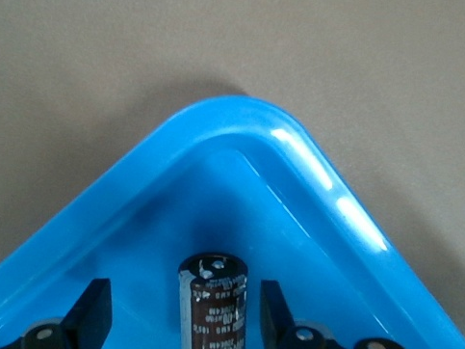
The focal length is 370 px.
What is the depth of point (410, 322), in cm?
15.4
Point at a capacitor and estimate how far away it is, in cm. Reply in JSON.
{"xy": [214, 314], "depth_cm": 14.9}
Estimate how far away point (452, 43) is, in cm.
16.1
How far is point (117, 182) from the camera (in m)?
0.131
